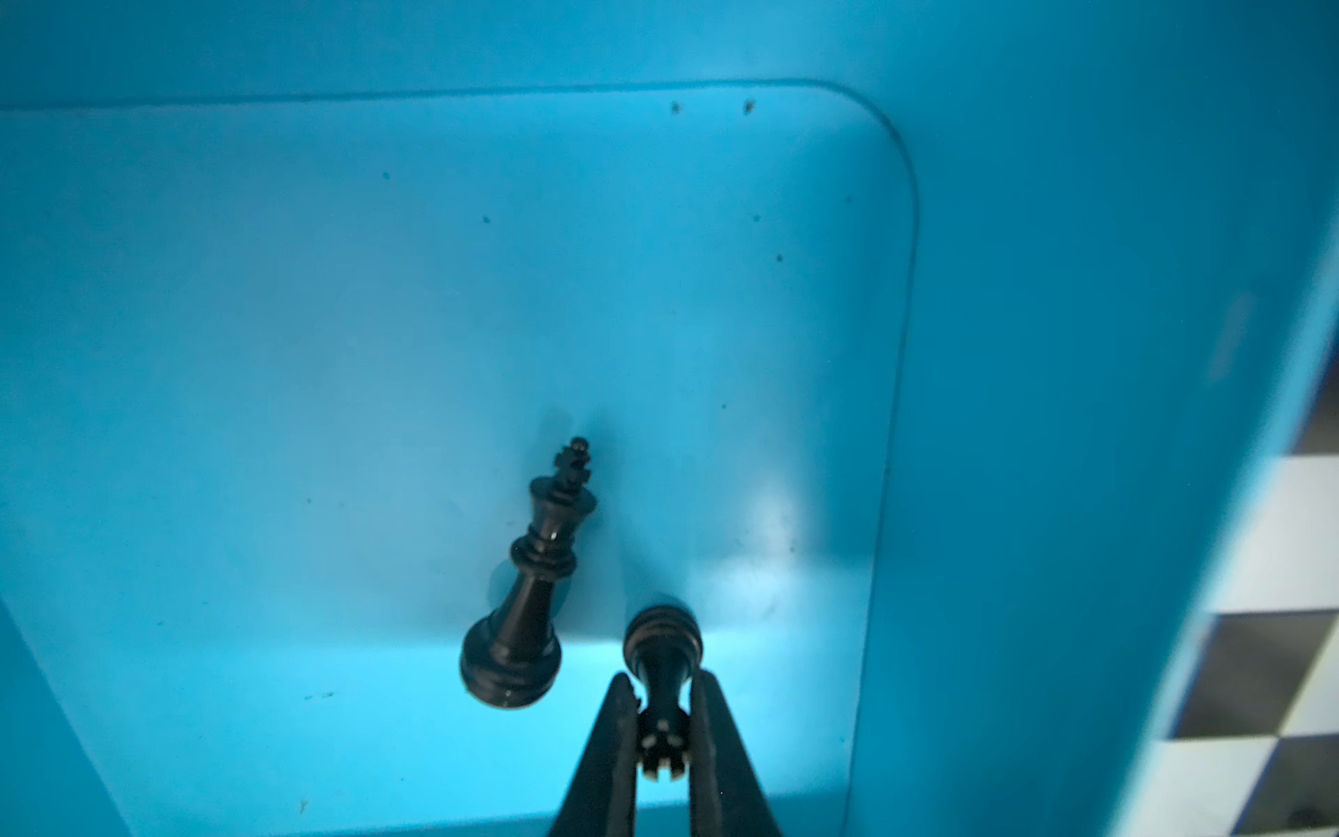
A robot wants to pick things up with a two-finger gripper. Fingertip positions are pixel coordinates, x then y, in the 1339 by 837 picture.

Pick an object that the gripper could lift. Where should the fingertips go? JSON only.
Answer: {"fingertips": [[459, 516], [627, 587]]}

